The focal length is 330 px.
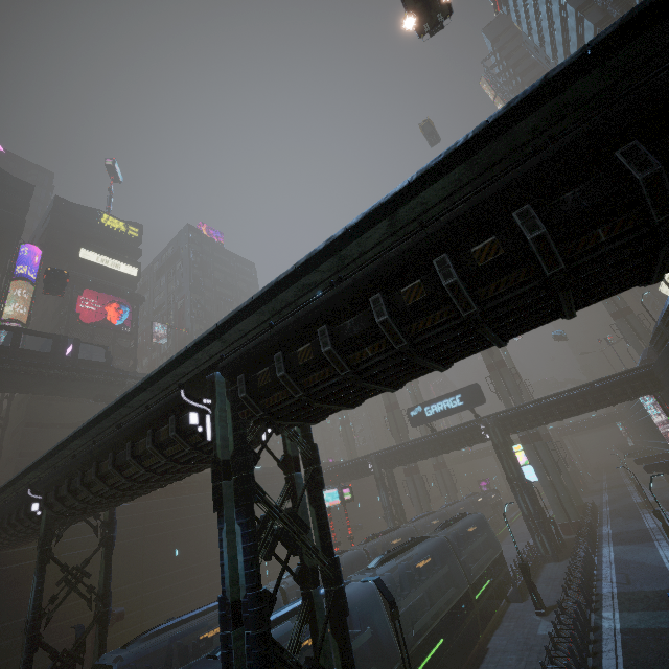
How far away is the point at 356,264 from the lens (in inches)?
271

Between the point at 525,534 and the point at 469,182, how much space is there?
54.3m

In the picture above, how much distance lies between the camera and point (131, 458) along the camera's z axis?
10.7m

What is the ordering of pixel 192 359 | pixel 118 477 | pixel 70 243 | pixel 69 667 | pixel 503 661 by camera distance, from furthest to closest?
pixel 70 243 → pixel 503 661 → pixel 69 667 → pixel 118 477 → pixel 192 359

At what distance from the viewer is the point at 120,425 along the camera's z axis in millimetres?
11477

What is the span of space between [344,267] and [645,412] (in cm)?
5098

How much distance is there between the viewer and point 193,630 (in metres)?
15.7

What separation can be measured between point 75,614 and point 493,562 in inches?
1168

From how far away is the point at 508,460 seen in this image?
107 feet

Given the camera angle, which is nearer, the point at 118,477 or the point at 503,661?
the point at 118,477

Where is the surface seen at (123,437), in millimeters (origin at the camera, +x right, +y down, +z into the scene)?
(-7064, 3453, 11219)

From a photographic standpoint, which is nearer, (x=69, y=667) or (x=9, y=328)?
(x=69, y=667)

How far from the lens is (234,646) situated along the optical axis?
700 cm

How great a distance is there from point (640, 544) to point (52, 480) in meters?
39.5

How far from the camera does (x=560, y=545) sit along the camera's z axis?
30125mm

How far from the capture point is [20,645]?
69.6 feet

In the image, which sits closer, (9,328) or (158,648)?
(158,648)

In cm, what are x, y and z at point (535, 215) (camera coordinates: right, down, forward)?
(292, -172, 486)

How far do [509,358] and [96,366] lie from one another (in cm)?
5313

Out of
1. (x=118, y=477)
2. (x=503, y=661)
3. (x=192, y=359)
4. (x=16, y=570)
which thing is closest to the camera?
(x=192, y=359)

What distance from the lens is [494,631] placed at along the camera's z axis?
1827 centimetres

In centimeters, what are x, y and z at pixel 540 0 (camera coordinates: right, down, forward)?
(2154, -3485, 3491)

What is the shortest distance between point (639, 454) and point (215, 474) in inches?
2699
